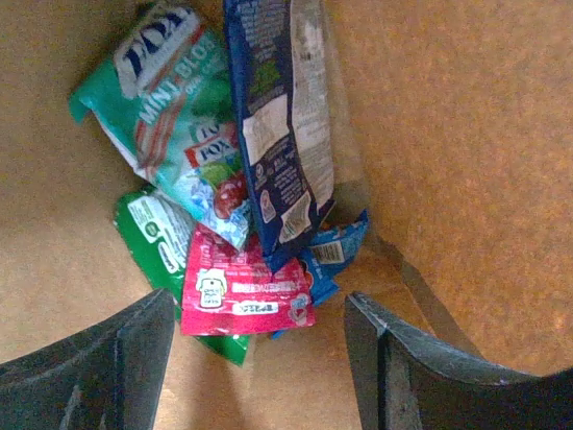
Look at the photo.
[request] If y coordinates were measured upward from the bottom edge of the photo, which of the red packet located at (232, 294) or the teal packet located at (158, 96) would have the larger y? Return JSON.
[reply] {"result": "the teal packet"}
[request] If the gripper slid straight sideways into the green packet located at (154, 227), which side of the green packet located at (154, 227), as the camera sees it, would not take the hit, left or right? Return JSON.
[reply] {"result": "left"}
[request] Suppose the green packet located at (154, 227) is pushed on its right side, camera view. Does it slide toward the dark blue packet located at (274, 37)? Return JSON.
[reply] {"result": "no"}
[request] Which of the red packet located at (232, 294) or the green packet located at (154, 227) leaves more empty space between itself and the top of the image? Return JSON.
[reply] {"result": "the red packet"}
[request] If someone looked at this image through the back of the sheet, on which side of the dark blue packet located at (274, 37) would they see the teal packet located at (158, 96), right or left? Return JSON.
[reply] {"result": "right"}
[request] If fog creeps into the image from the bottom edge, which of the dark blue packet located at (274, 37) or the green packet located at (154, 227) is swallowed first? Return JSON.
[reply] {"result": "the green packet"}
